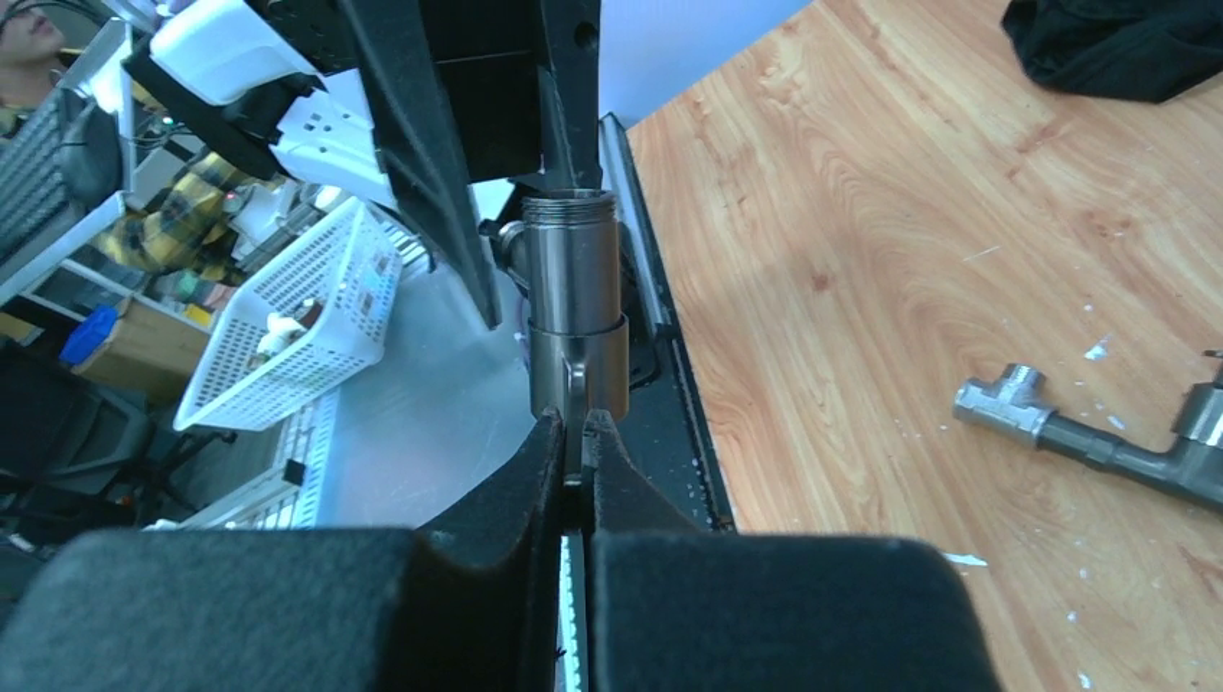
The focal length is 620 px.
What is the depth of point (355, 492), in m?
0.681
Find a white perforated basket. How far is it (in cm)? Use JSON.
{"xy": [345, 339], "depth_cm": 74.1}
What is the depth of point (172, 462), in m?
3.066
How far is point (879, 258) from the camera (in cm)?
44.2
